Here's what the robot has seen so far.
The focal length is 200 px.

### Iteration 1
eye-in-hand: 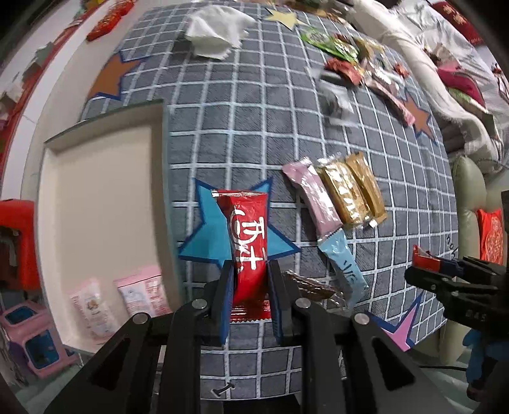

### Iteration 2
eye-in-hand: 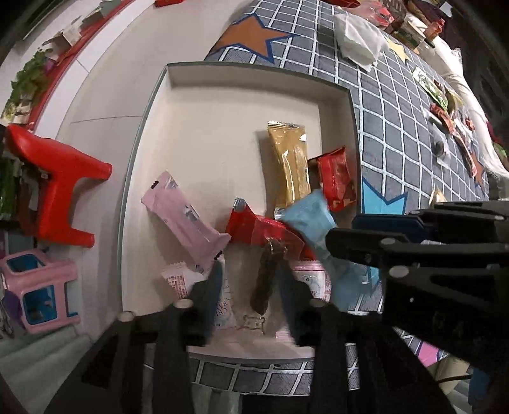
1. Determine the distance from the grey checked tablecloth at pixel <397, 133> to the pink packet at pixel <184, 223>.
Measured in 3D, the distance from the grey checked tablecloth at pixel <397, 133> to the pink packet at pixel <184, 223> is 0.312 metres.
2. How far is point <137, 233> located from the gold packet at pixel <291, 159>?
The real-world distance between point <137, 233> and the gold packet at pixel <291, 159> is approximately 0.171 metres.
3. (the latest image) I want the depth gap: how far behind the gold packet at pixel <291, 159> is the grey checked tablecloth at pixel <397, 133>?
The additional distance from the camera to the grey checked tablecloth at pixel <397, 133>, beyond the gold packet at pixel <291, 159>, is 0.035 metres.
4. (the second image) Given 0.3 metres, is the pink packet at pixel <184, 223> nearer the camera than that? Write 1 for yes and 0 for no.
1
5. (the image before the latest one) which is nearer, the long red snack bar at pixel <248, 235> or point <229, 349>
When the long red snack bar at pixel <248, 235> and point <229, 349> are compared by distance to the camera, the closer is the long red snack bar at pixel <248, 235>.
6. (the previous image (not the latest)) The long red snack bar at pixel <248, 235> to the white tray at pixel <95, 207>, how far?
The vector from the long red snack bar at pixel <248, 235> to the white tray at pixel <95, 207> has a length of 0.212 metres.
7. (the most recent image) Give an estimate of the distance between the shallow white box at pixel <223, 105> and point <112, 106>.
The estimated distance from point <112, 106> to the shallow white box at pixel <223, 105> is 1.006 metres.
